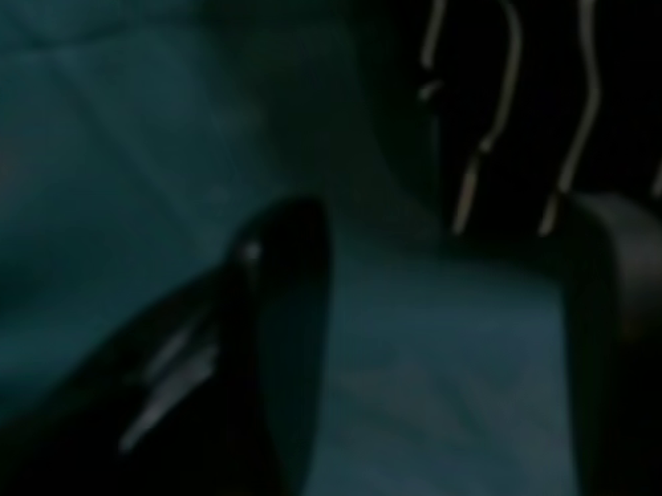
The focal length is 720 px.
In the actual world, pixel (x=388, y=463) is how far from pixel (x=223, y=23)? 6.5 inches
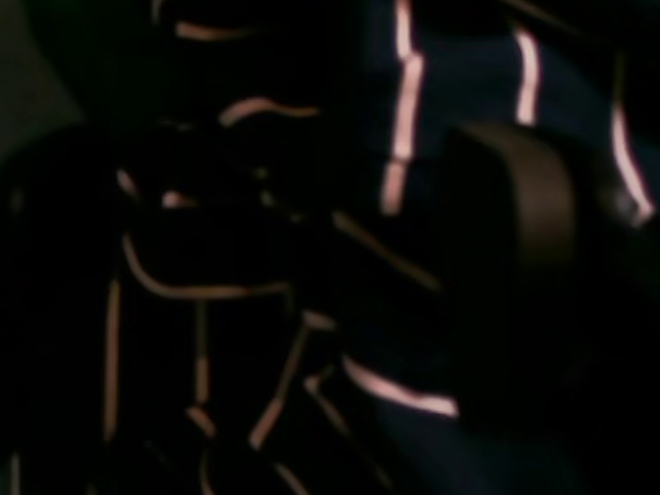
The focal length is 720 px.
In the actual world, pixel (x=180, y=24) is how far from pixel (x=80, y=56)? 2.0 inches
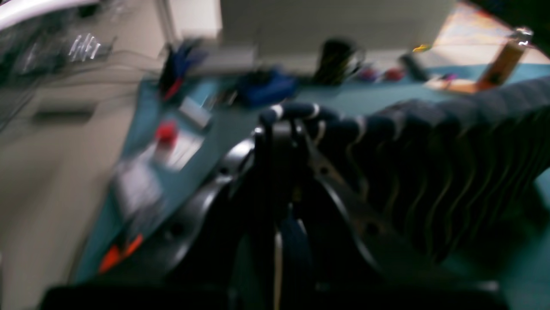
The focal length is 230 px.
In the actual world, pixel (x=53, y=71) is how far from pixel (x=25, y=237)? 20.3 inches
